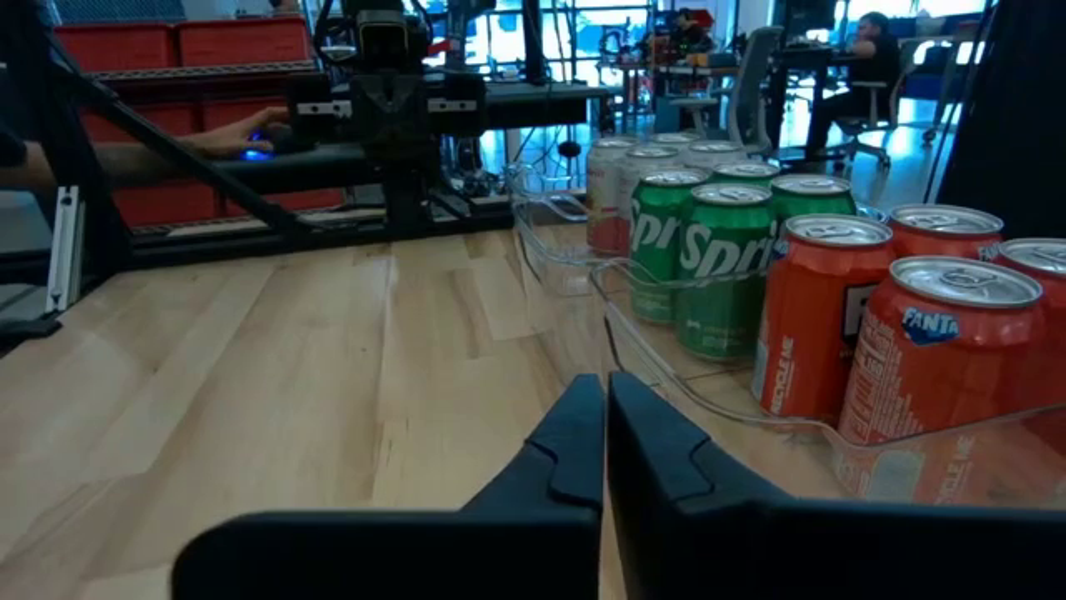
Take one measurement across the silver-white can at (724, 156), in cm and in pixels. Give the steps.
Real size ≈ 5.9 cm
Edge pixels: (685, 156), (747, 156)
Apparent size = 747 − 685 = 62 px
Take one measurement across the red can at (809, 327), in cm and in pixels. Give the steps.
Real size ≈ 12.4 cm
Edge pixels: (779, 414), (847, 217)
Apparent size = √((847 − 779)² + (414 − 217)²) = 208 px
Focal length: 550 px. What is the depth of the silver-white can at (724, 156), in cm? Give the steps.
Depth = focal length × real size / apparent size = 550 × 5.9 / 62 = 52.3 cm
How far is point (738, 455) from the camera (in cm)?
32.5
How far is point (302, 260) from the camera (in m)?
0.678
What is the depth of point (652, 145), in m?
0.575
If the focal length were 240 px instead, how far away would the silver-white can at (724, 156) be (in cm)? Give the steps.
Depth = focal length × real size / apparent size = 240 × 5.9 / 62 = 22.8 cm
